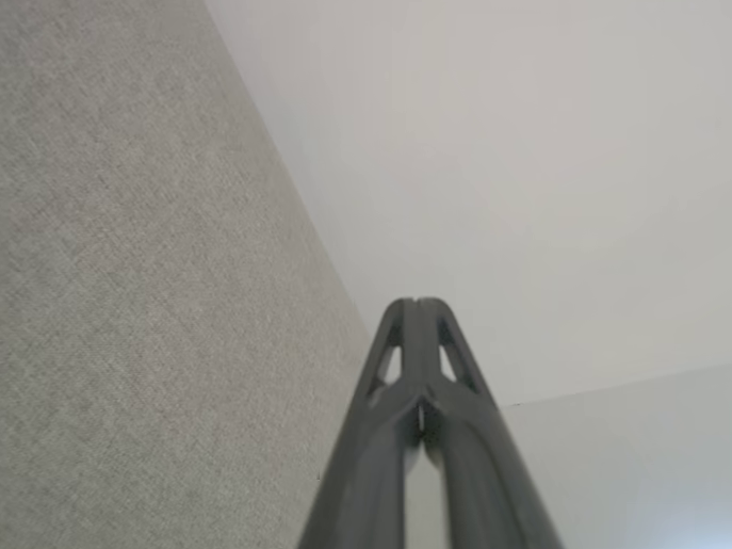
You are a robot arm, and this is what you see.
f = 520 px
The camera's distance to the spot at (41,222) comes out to 19.7 centimeters.
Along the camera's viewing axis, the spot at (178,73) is 30.9 centimeters out.
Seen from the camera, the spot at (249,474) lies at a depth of 28.5 centimeters.
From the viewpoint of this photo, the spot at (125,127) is 25.1 centimeters away.
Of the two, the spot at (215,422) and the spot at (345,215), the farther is the spot at (345,215).
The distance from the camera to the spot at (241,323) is 30.7 centimeters.
